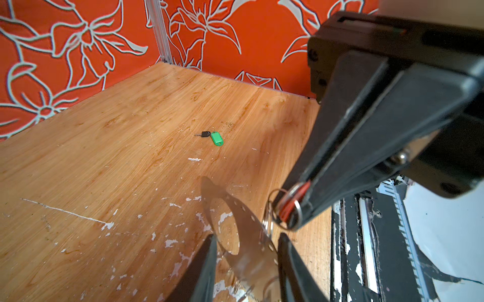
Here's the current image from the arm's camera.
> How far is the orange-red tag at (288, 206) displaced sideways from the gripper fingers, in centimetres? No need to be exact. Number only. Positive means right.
2
